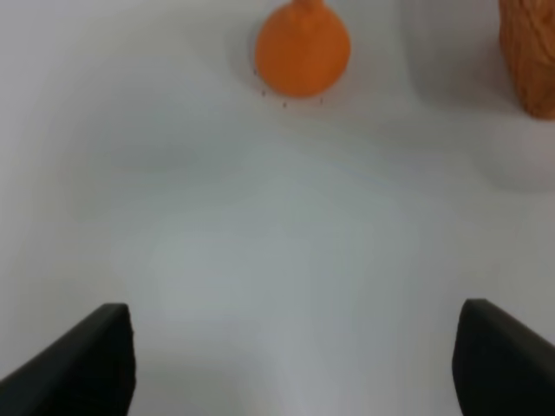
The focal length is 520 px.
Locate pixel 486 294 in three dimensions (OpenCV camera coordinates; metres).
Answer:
(0.151, 0.061, 0.393)

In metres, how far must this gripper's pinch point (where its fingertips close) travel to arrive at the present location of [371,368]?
0.266

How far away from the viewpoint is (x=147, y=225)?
0.416 metres

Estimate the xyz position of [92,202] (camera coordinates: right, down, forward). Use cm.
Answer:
(-15.2, -0.7, 42.5)

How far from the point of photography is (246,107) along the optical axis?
467 mm

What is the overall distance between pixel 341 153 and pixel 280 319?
0.151m

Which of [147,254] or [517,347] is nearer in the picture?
[517,347]

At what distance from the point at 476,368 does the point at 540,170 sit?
37.4 centimetres

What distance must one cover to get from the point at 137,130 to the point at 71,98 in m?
0.070

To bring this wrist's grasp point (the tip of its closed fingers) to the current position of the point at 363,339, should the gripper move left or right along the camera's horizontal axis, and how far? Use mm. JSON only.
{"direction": "right", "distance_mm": 55}

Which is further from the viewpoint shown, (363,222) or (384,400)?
(363,222)

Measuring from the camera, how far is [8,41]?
49.8 centimetres

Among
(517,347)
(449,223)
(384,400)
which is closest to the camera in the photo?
(517,347)

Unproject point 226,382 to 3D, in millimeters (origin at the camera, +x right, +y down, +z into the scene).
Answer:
(-38, 119, 367)

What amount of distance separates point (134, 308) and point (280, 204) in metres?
0.136

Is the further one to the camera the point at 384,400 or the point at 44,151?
the point at 44,151

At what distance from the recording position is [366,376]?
368 millimetres

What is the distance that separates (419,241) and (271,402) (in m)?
0.164

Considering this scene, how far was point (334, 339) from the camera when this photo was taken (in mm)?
379

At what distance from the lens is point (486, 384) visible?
10.8cm

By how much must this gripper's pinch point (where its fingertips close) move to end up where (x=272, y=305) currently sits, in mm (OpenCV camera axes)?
(-10, 40, 265)

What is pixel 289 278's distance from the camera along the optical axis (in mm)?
398

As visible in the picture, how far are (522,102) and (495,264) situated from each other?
0.514 feet

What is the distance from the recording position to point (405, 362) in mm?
372

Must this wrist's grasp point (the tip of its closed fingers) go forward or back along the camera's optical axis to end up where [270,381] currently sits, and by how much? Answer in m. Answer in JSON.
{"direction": "forward", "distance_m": 0.243}

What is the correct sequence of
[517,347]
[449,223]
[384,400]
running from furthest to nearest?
[449,223] > [384,400] > [517,347]

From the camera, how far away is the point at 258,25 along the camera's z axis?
508 millimetres
